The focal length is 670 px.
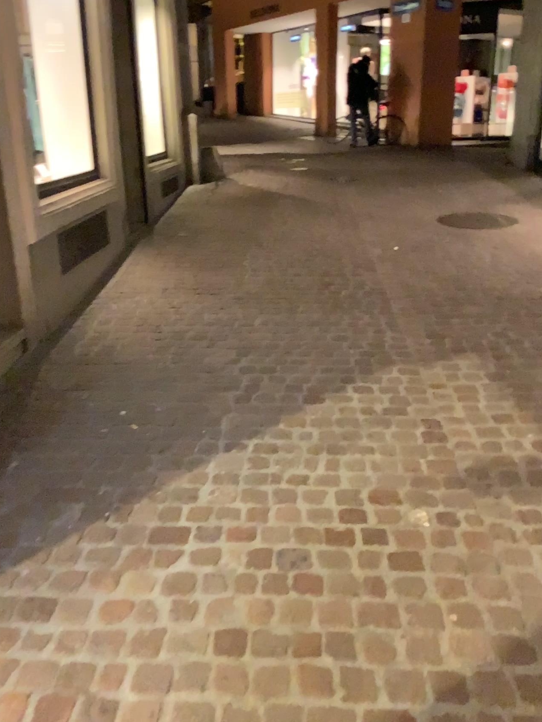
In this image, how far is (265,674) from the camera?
162cm

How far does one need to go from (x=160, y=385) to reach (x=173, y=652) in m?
1.60

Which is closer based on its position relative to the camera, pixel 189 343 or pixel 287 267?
pixel 189 343

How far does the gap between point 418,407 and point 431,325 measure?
106cm

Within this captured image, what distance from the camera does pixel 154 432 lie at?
273 cm

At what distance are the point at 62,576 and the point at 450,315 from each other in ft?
9.13

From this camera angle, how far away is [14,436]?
2702 millimetres

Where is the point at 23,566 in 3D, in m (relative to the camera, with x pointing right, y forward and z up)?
(-0.74, 2.00, -0.62)

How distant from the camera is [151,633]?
176 cm

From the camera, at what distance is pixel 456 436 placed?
268 cm

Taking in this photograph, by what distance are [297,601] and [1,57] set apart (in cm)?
283

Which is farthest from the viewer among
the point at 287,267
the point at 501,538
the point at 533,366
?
the point at 287,267

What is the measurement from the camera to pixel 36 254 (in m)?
3.55

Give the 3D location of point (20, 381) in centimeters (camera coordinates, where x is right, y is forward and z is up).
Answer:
(-118, 316, -10)

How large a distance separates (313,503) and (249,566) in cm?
38

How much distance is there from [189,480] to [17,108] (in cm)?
213

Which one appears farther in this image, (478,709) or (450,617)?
(450,617)

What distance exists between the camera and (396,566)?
77.9 inches

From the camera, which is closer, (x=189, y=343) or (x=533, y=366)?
(x=533, y=366)

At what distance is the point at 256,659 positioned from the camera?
1671 millimetres

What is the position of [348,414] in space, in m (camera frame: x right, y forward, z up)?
(0.33, 2.88, -0.23)

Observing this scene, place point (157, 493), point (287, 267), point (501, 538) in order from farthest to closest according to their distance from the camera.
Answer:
point (287, 267) → point (157, 493) → point (501, 538)

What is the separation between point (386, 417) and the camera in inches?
112
